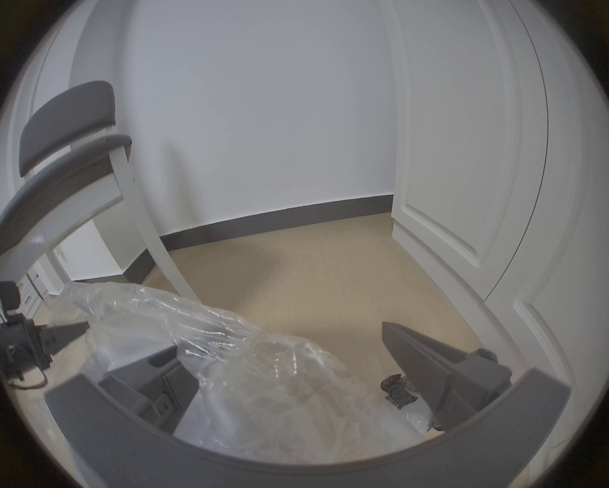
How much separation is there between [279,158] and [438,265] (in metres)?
0.634

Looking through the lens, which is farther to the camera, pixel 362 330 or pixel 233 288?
pixel 233 288

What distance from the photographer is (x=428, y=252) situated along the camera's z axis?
15.33 inches

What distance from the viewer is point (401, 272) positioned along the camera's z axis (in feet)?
1.434

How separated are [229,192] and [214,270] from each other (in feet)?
1.052

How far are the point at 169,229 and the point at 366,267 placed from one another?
0.889 metres

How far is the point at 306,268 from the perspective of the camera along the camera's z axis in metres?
0.508

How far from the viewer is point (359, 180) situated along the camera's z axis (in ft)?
2.205

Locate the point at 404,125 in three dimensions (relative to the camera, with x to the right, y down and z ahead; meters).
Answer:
(0.275, -0.328, 0.348)

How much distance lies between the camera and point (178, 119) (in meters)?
0.433

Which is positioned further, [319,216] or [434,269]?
[319,216]

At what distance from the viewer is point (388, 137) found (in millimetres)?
573

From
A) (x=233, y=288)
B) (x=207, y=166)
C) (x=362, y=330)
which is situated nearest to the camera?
(x=362, y=330)

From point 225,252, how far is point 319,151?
1.832 ft

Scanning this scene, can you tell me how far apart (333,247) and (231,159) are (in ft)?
1.694

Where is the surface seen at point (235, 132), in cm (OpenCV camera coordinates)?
(-25.6, -41.5, 50.8)

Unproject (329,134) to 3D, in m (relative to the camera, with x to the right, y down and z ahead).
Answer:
(0.095, -0.423, 0.556)

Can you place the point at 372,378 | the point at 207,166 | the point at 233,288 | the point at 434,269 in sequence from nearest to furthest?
the point at 372,378 < the point at 434,269 < the point at 233,288 < the point at 207,166

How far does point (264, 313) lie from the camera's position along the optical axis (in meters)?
0.384

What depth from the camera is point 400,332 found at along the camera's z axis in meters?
0.074

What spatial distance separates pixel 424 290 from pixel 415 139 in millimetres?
394

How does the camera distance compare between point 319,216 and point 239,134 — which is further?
point 319,216

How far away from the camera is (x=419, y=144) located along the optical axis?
322 mm
